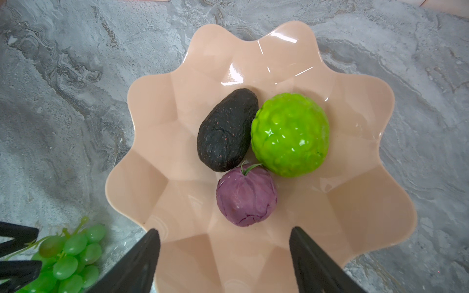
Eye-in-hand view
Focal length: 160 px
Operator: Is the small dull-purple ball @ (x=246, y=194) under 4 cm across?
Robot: No
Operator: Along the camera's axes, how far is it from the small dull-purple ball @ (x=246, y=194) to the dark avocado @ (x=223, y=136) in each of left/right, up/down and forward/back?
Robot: Left 2.0 cm, up 4.7 cm and forward 2.1 cm
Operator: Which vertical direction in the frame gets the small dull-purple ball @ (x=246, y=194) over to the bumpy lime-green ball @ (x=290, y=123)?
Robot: Up
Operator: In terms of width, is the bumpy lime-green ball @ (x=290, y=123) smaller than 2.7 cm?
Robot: No
